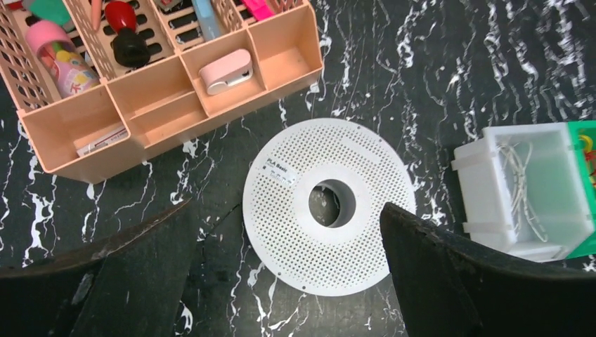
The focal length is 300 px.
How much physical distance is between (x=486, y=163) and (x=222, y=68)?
1.131ft

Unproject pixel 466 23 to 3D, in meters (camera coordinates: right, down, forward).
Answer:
(0.286, -0.244, 0.494)

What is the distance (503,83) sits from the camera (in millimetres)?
483

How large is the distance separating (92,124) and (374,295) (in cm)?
40.2

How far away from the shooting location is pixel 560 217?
1.308 feet

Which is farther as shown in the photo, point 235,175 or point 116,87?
point 235,175

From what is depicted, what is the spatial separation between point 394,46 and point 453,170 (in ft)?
0.680

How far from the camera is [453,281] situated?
81 millimetres

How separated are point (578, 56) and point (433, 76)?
11.11 inches

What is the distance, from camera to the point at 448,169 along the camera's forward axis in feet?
1.450

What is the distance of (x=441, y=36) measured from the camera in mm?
482

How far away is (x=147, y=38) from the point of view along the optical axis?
408mm

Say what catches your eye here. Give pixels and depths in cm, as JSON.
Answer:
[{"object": "white spool", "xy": [365, 168], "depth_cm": 35.3}]

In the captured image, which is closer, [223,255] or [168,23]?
[223,255]

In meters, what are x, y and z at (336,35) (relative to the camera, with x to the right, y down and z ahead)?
(0.066, -0.205, 0.455)

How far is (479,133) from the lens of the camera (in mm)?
460

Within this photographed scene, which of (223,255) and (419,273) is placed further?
(223,255)

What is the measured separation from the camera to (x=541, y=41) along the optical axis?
510 mm
